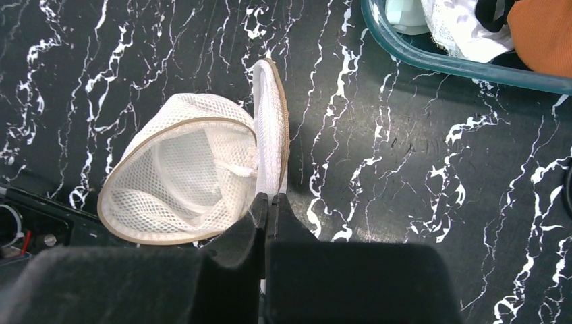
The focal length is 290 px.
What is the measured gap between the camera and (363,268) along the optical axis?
0.106 ft

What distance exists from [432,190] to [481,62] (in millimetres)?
153

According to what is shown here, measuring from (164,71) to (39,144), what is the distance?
0.767ft

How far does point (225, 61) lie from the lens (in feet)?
1.288

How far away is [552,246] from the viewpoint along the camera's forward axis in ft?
1.138

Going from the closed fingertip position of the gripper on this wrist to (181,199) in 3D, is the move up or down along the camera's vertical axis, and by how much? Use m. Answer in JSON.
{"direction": "down", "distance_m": 0.022}

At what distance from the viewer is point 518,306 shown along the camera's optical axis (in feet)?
1.169

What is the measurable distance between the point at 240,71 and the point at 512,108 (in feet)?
1.113

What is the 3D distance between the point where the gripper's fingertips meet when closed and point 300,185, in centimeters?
23.9

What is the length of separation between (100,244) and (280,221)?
0.453 meters

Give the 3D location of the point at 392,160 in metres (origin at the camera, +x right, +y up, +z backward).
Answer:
(0.134, 0.006, -0.368)

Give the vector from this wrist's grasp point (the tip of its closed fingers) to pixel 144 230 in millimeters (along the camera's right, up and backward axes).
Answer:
(-150, -55, -175)

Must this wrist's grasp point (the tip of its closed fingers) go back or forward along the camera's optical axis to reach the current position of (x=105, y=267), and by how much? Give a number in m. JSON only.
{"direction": "back", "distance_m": 0.117}

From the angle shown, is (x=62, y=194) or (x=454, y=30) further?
(x=62, y=194)

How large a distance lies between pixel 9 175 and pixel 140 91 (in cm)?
26.0

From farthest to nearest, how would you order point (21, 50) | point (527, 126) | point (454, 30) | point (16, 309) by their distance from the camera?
1. point (21, 50)
2. point (527, 126)
3. point (454, 30)
4. point (16, 309)

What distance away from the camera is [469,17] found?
299 mm

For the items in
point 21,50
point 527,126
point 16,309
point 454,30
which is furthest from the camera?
point 21,50

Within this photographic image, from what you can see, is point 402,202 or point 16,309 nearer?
point 16,309

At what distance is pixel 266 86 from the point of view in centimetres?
16.1

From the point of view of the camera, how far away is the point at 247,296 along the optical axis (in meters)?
0.058

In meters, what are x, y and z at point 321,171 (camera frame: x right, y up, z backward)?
(0.045, -0.009, -0.382)

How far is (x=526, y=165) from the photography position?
346mm

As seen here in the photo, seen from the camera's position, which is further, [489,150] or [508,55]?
[489,150]

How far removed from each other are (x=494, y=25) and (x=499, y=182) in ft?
0.586

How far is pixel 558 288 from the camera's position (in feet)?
1.143

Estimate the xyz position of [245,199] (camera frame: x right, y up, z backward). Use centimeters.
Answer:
(-4.5, -3.7, -31.8)
